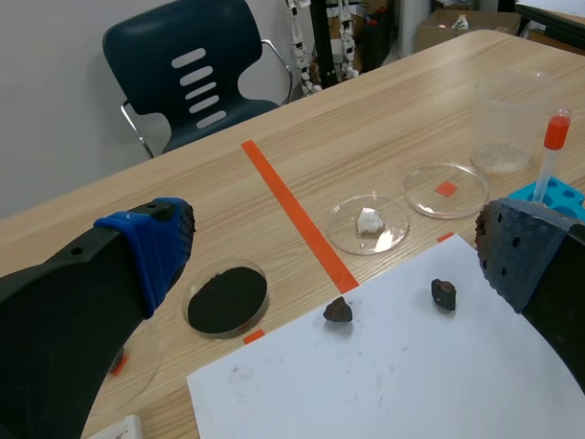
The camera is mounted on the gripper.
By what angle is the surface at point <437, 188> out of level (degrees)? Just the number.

0

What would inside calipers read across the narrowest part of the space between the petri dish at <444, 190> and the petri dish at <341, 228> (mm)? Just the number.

13

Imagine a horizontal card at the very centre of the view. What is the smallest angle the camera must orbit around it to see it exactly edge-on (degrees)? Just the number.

43

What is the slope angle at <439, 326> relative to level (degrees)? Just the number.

1

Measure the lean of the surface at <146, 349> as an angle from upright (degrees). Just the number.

89

